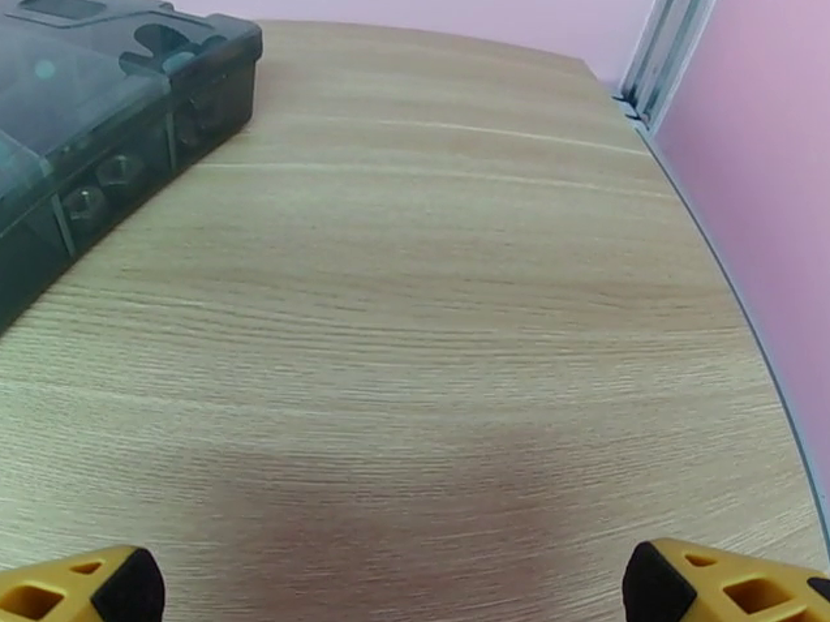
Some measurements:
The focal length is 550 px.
Q1. In the direction the gripper is pointing, how far off is the tray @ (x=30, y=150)?
A1. 4.6 in

Q2. sideways and vertical correction to aim the gripper at the tray?
A2. 5.4 in left; 2.5 in up

